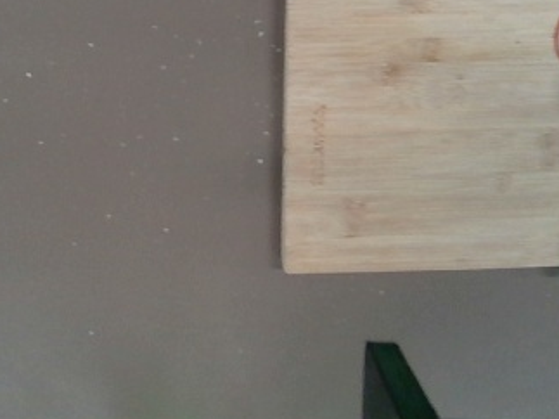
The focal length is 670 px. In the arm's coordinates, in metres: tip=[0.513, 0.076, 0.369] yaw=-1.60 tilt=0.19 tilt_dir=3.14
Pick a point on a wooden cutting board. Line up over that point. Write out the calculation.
Wooden cutting board: pixel (433, 101)
Going straight down, the gripper lands at: (195, 47)
Error right in the image ≈ 0.184 m
Error up in the image ≈ -0.042 m
Image right, in the arm's axes = (cos(yaw), sin(yaw)) = (cos(-1.60), sin(-1.60)) = (-0.029, -1.000)
Image up, in the arm's axes = (-sin(yaw), cos(yaw)) = (1.000, -0.029)
Move = error right · image right + error up · image up = 0.184 · (-0.029, -1.000) + (-0.042) · (1.000, -0.029) = (-0.047, -0.183) m
New position = tip + move = (0.513, 0.076) + (-0.047, -0.183) = (0.466, -0.107) m
Length of the move = √((-0.047)² + (-0.183)²) = 0.189 m
Lined up before moving (within 0.02 m)? 0.189 ≥ 0.02, so no
